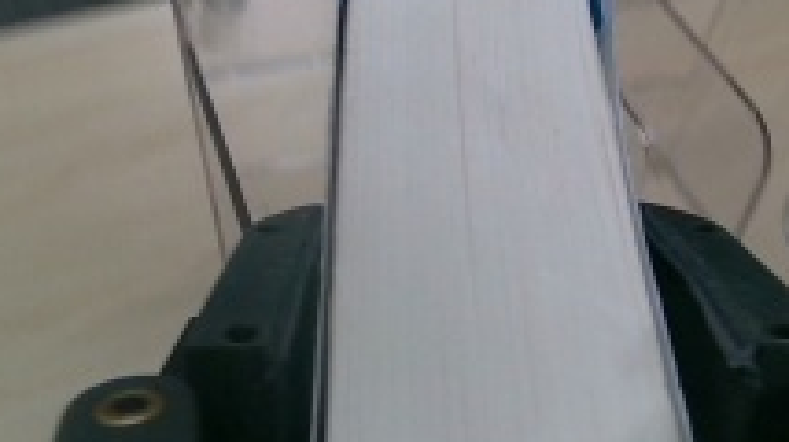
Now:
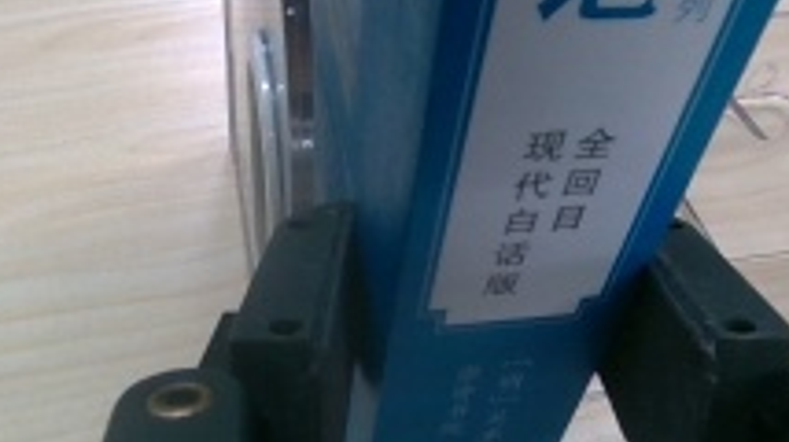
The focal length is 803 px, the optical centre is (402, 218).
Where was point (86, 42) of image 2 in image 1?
[96, 167]
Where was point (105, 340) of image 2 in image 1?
hidden
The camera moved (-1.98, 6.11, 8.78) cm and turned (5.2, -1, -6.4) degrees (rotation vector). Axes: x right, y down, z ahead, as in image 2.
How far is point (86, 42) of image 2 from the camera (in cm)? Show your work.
Match in image 1: (96, 167)
Lens distortion: small
Corrected for the turn = (96, 167) rotated by (-5.2, 1, 6.4) degrees = (116, 207)
Parallax in y = 207 − 42 = 165 px
Pixels from centre = 207 − 218 = -11 px
Depth = (focal length × move down − pixels from centre × move ahead) / parallax = (803 × 6.11 − (-11) × 8.78) / 165 = (4906.33 − (-96.58)) / 165 = 5002.91 / 165 = 30.3 cm
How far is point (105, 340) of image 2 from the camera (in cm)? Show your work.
Match in image 1: hidden, so can't triangulate
Depth ≈ 21.8 cm
